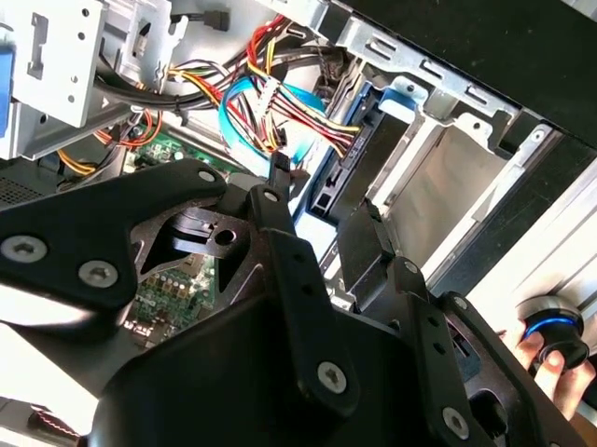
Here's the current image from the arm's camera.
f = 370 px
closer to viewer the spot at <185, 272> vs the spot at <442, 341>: the spot at <442, 341>
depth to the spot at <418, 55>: 14.9cm
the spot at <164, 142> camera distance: 34.0cm
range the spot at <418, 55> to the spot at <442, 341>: 11.5cm
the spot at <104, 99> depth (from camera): 28.1cm
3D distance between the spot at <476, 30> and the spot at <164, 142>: 27.8cm
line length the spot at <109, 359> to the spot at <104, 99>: 27.3cm
